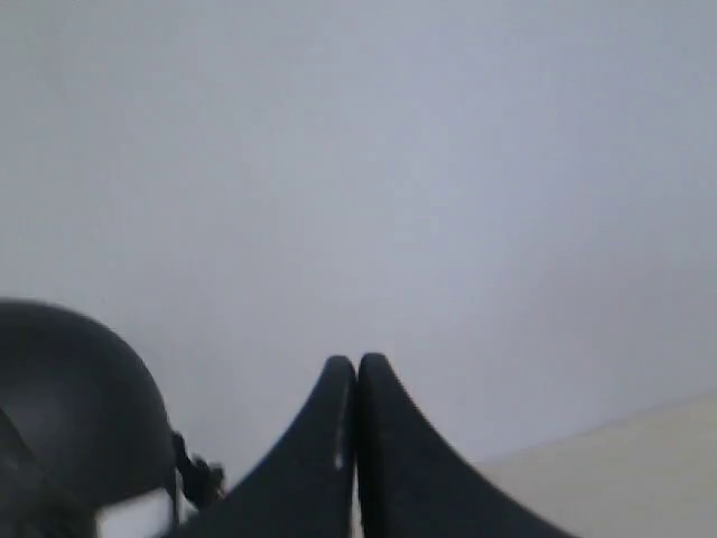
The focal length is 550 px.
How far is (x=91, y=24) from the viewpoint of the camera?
590 mm

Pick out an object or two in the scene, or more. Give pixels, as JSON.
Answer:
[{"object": "helmet", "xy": [67, 415]}]

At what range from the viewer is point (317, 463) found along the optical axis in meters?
0.08

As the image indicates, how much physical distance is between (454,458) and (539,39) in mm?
602

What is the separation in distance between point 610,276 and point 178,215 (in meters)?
0.50

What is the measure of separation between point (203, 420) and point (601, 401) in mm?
486

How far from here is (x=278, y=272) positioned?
0.64 meters

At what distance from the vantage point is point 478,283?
646 millimetres

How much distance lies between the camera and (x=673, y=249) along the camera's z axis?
2.099 feet

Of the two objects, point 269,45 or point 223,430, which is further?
point 223,430

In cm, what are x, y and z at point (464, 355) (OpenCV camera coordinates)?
(13.0, 13.2, 66.9)

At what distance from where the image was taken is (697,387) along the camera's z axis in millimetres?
670

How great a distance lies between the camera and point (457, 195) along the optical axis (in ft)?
2.05

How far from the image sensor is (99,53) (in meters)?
0.59

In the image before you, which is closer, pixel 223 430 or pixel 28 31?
pixel 28 31

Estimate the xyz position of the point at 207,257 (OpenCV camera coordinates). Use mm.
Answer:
(-172, 12, 638)

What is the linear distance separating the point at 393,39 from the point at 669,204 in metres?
0.36
